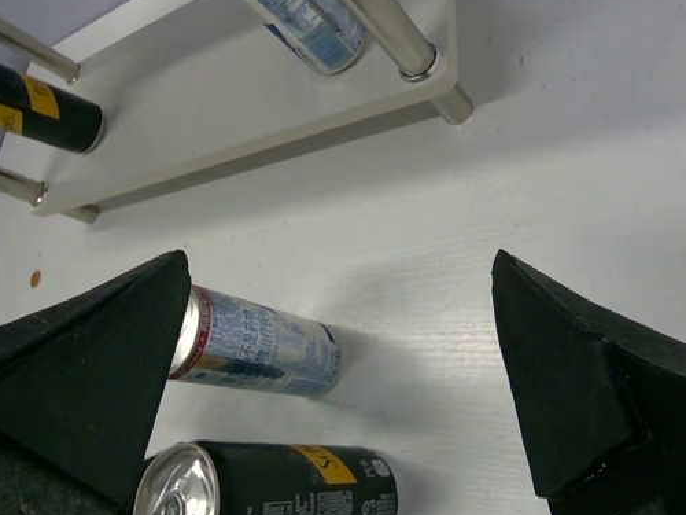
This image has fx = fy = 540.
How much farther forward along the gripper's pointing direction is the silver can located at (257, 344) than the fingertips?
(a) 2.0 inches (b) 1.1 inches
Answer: a
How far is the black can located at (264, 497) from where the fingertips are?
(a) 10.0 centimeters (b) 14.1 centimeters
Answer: b
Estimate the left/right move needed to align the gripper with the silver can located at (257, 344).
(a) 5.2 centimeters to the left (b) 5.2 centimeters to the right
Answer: a
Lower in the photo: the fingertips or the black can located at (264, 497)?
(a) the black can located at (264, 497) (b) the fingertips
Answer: a
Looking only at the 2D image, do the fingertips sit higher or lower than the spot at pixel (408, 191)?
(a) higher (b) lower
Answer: b
